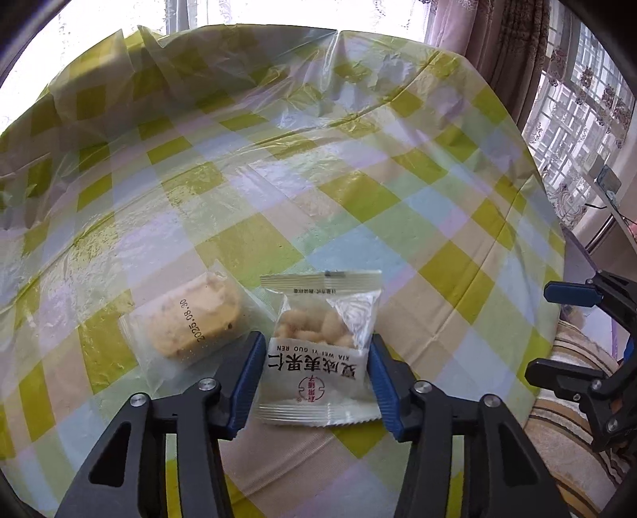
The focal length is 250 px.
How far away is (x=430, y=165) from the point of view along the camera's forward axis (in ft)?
0.82

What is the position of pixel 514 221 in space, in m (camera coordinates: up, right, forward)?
(0.066, 0.245, 0.219)

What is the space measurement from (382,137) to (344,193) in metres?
0.15

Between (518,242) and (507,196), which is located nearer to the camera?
(518,242)

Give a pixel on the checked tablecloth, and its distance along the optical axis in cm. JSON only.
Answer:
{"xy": [318, 179], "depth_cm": 21.1}

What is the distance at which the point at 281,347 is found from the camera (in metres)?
0.11

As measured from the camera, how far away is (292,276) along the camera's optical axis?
0.13 m

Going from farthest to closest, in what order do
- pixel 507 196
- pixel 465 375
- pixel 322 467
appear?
1. pixel 507 196
2. pixel 465 375
3. pixel 322 467

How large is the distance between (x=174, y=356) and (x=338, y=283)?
0.294ft

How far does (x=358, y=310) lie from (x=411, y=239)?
0.09 m

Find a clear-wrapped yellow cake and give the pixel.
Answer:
[194, 322]

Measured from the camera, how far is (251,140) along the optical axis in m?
0.25

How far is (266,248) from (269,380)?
3.48 inches

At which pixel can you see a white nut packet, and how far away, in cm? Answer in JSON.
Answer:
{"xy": [322, 350], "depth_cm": 10.6}

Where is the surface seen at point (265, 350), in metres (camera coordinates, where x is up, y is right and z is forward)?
(-0.035, -0.022, 0.110)

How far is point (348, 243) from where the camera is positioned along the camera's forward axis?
169 millimetres

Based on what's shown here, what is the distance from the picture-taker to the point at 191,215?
176 mm

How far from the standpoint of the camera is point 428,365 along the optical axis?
0.412ft

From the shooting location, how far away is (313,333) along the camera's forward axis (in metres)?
0.11

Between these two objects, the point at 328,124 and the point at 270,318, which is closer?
the point at 270,318
